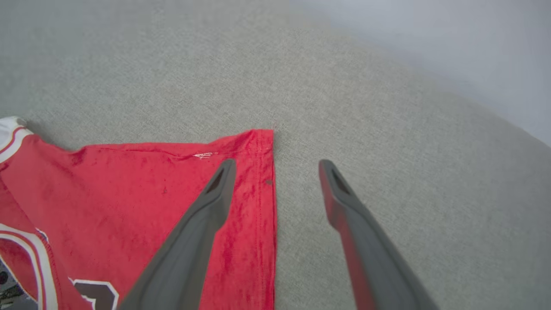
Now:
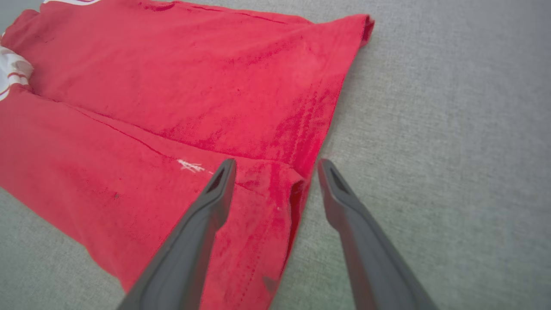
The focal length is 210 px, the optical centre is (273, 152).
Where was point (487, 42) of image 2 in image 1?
[443, 167]
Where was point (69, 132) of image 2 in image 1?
[136, 150]
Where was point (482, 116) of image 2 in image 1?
[416, 222]
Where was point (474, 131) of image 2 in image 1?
[407, 231]
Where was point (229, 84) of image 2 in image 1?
[264, 150]
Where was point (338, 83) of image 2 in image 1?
hidden
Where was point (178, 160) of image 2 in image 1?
hidden
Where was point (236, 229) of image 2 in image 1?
[253, 256]
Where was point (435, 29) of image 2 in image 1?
[414, 147]
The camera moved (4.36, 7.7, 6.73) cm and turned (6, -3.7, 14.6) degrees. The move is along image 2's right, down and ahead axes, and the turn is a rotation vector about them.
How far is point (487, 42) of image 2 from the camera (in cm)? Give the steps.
In image 1: (443, 167)
Lens distortion: too large to triangulate
Depth by eye ≈ 15.6 cm
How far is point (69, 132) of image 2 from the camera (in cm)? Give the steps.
In image 1: (136, 150)
Lens distortion: too large to triangulate
Depth by eye ≈ 17.4 cm
